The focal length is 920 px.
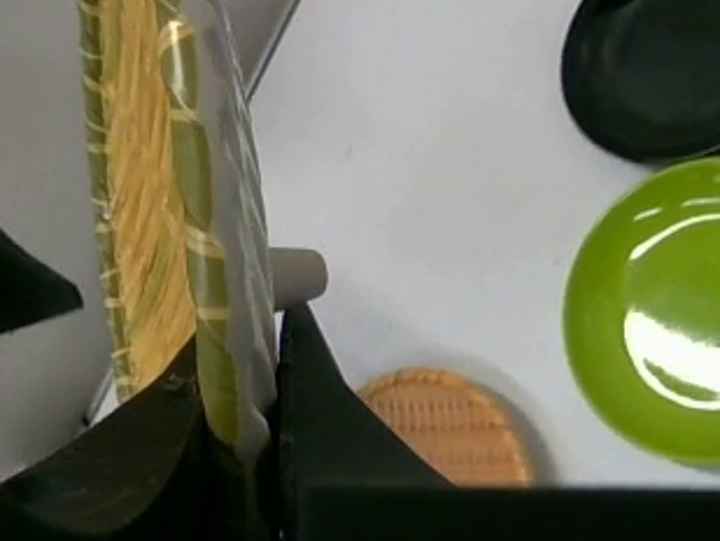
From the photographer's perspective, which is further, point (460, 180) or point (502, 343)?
point (460, 180)

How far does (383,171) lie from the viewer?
0.66m

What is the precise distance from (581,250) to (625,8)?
0.495ft

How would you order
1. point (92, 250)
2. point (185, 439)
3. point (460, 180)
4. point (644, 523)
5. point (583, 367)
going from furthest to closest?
point (92, 250) > point (460, 180) > point (583, 367) > point (185, 439) > point (644, 523)

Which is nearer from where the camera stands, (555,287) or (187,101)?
(187,101)

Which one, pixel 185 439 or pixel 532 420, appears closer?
pixel 185 439

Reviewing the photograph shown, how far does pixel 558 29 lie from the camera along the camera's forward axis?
0.58 meters

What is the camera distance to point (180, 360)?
0.371 ft

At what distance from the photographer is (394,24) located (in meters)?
0.69

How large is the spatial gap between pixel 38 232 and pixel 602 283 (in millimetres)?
521

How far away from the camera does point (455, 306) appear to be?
58.1 centimetres

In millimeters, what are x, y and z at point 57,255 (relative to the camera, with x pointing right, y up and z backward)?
(-278, 14, -826)

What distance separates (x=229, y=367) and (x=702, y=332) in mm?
404

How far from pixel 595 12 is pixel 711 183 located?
5.45 inches

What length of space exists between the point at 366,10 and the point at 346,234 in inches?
7.39

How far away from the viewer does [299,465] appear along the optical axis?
0.269 ft

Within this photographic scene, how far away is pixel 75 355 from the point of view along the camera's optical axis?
2.875 feet

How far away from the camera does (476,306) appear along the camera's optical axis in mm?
568

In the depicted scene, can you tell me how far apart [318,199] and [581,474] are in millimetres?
301

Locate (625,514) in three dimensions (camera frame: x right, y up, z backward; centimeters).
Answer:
(1.0, -0.9, -3.5)

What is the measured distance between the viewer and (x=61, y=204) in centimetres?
80.9

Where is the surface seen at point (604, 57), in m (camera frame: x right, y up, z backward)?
(0.143, 0.125, -0.538)

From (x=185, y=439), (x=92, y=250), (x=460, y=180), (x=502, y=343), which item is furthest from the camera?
(x=92, y=250)
